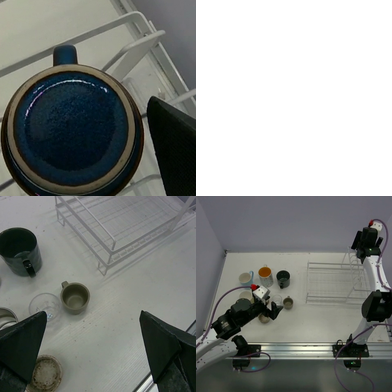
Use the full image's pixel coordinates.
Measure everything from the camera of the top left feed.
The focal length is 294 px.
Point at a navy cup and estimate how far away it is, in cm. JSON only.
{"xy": [73, 136], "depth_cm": 11.4}
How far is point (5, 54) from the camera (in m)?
0.437
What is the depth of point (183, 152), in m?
0.093
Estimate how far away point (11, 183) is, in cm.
38.7
